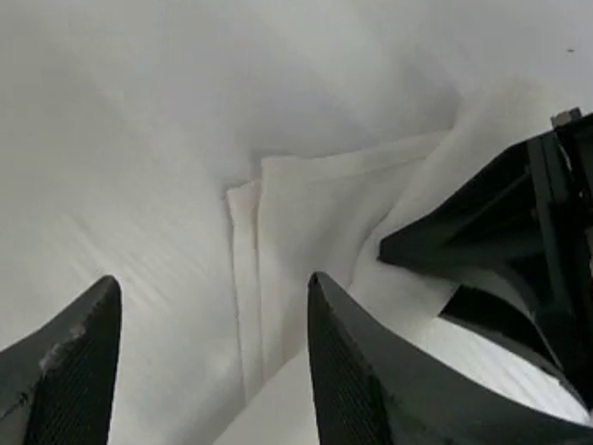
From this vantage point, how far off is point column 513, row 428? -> I'd estimate 73 millimeters.
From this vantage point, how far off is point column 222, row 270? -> I'd estimate 276 millimeters.
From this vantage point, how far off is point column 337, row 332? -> I'd estimate 112 millimeters.
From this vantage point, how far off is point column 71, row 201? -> I'd estimate 244 millimeters.
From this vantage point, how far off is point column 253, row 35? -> I'd estimate 292 millimeters.
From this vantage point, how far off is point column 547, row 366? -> I'd estimate 252 millimeters.
